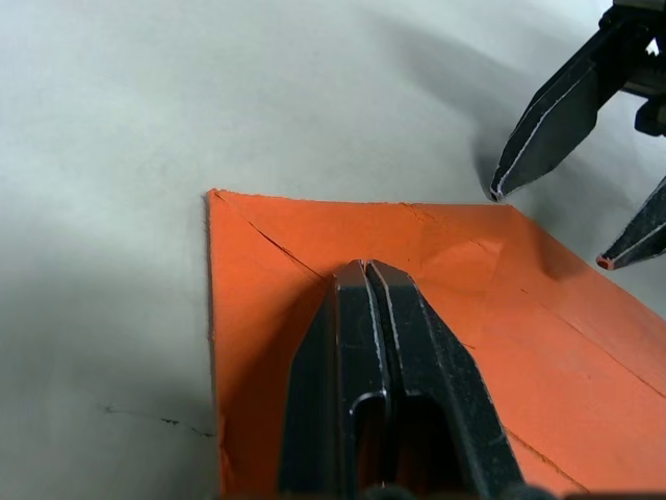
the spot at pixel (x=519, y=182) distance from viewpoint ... 5.6 inches
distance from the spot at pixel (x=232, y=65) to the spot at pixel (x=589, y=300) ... 5.4 inches
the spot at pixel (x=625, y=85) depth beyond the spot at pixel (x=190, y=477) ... 2.8 inches
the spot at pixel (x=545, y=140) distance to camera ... 5.5 inches
